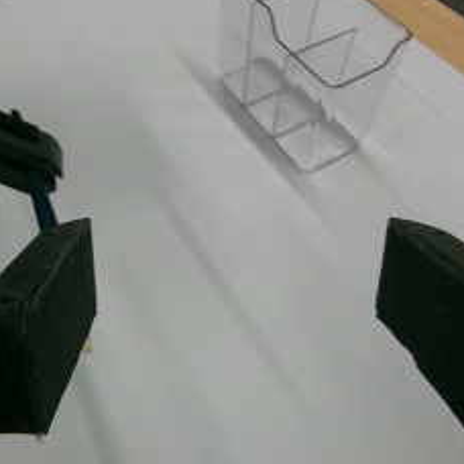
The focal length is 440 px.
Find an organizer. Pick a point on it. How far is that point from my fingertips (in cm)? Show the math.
Where the fingertips would meet: at (233, 245), depth ≈ 11.2 cm
Organizer: at (312, 90), depth ≈ 27.7 cm
Ahead = object depth - fingertip depth = 27.7 - 11.2 = 16.5 cm
Right of the fingertips ≈ 6.2 cm
Down from the fingertips ≈ -8.7 cm
Distance = sqrt(ahead^2 + right^2 + down^2) = sqrt(16.5^2 + 6.2^2 + (-8.7)^2) = 19.7 cm
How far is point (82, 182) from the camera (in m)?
0.333
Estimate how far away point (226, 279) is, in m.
0.290
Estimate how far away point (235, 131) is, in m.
0.358
